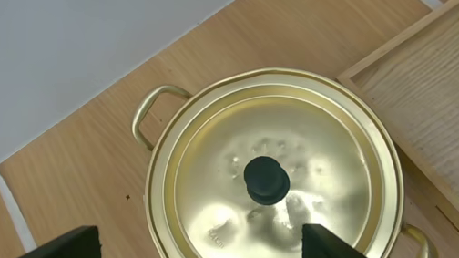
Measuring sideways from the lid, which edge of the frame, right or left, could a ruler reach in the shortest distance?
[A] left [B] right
B
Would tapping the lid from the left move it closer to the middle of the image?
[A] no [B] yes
A
